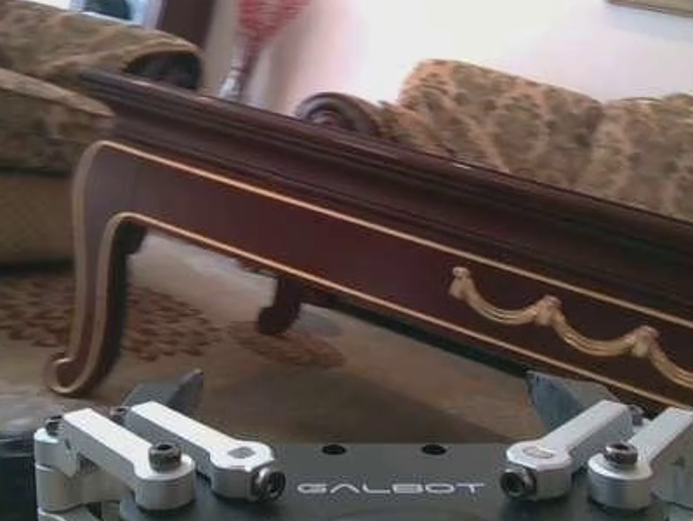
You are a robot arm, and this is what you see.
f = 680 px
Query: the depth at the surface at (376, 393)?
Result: I'd say 150.1 centimetres.
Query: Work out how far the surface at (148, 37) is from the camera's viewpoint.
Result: I'd say 173.8 centimetres.
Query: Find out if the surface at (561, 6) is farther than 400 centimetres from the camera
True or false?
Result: False.
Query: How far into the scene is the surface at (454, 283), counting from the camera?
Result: Depth: 85.0 centimetres.
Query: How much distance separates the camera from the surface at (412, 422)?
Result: It's roughly 139.3 centimetres from the lens.
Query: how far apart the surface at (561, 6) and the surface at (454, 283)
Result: I get 229.8 centimetres.
